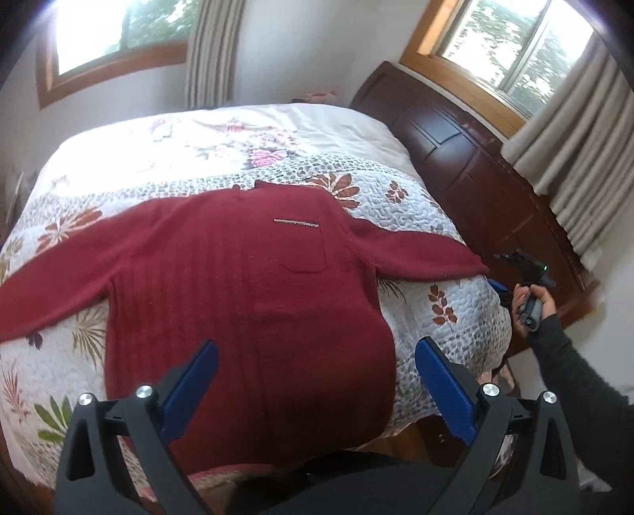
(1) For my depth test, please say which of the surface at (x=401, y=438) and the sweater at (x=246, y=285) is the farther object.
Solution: Looks like the surface at (x=401, y=438).
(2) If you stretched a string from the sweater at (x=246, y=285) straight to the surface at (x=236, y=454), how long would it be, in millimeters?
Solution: 273 millimeters or so.
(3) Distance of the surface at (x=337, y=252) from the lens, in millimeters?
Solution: 448 millimeters, roughly.
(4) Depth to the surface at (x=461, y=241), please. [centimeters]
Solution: That's 63.9 centimeters.
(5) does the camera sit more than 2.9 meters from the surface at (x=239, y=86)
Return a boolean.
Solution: false
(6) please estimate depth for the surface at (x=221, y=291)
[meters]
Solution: That's 0.333 meters.
